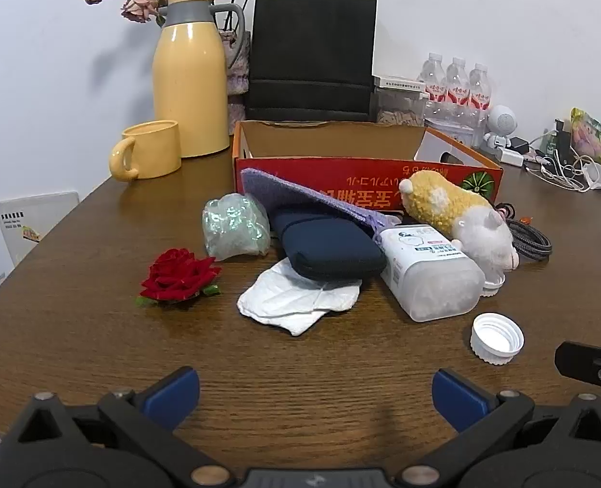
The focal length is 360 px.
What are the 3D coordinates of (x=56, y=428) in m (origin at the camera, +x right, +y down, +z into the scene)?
(-0.063, 0.044, 0.066)

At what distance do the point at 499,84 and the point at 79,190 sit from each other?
1.227 meters

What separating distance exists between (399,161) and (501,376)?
0.814 feet

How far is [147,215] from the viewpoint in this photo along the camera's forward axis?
41.3 cm

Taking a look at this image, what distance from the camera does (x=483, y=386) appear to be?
202 millimetres

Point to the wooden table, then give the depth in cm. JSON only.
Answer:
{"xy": [75, 324], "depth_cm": 24.4}

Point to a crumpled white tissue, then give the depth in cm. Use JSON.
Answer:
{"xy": [296, 300], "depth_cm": 25.8}

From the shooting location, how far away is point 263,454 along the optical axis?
0.540 feet

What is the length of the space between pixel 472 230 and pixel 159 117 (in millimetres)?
544

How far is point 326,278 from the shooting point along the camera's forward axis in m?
0.259

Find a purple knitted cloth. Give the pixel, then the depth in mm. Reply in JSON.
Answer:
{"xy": [310, 194], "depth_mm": 301}

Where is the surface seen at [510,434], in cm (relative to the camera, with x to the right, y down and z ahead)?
(5.2, 4.6, 6.8)

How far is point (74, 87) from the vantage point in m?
0.779

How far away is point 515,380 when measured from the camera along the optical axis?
0.205m

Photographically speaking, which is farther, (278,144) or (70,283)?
(278,144)

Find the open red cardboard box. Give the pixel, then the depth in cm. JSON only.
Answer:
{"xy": [364, 170], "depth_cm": 37.5}

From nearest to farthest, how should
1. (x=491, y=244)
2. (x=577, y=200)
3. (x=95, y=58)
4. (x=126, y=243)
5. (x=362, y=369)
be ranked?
(x=362, y=369) < (x=491, y=244) < (x=126, y=243) < (x=577, y=200) < (x=95, y=58)

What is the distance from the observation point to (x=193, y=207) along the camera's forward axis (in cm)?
42.7

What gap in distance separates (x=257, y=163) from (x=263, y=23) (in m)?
0.453

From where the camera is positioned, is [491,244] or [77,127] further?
[77,127]

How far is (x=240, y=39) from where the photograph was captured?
21.50 inches

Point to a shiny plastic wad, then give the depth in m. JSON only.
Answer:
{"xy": [234, 227], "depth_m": 0.298}

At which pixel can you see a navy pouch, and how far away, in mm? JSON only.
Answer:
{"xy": [330, 247], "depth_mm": 265}
